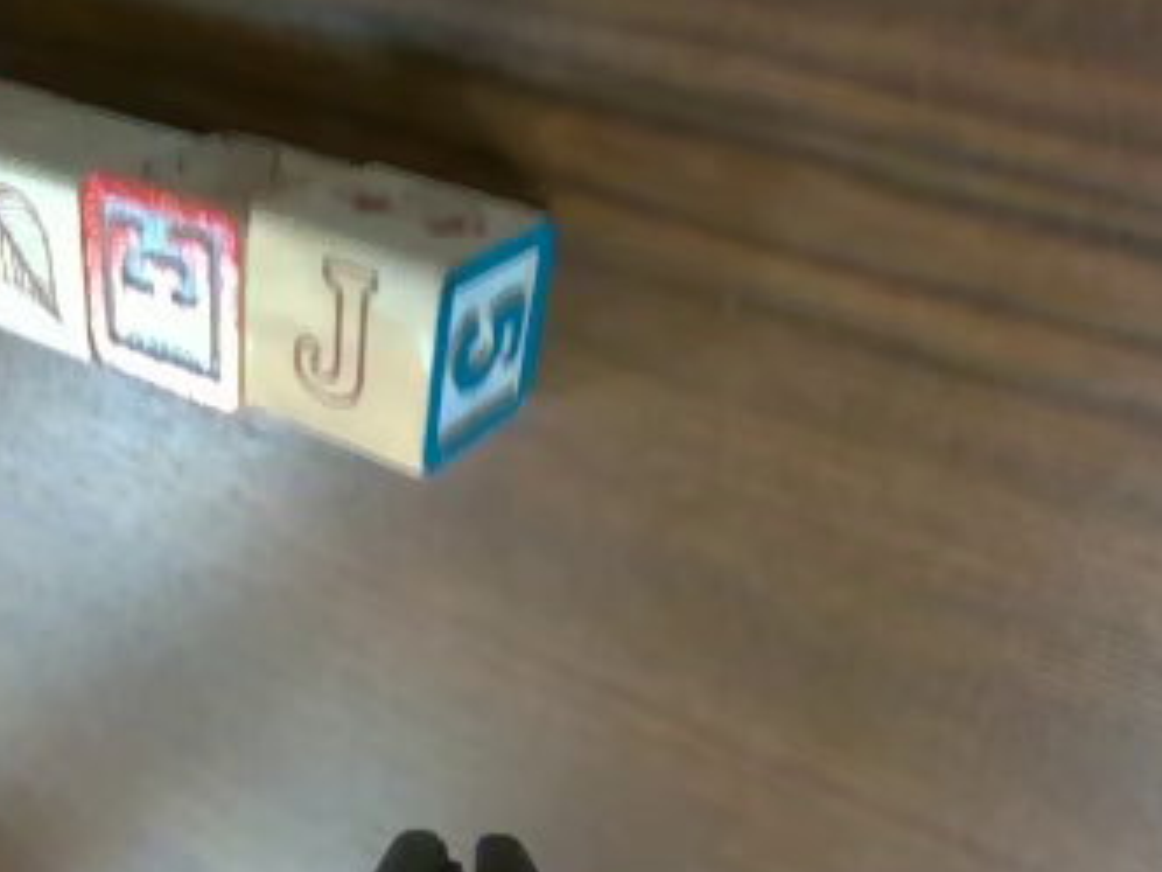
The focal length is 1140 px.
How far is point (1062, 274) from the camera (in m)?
0.128
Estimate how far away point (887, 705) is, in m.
0.161
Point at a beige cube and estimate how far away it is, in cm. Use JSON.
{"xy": [397, 299], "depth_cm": 14.0}
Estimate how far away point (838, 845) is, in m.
0.176
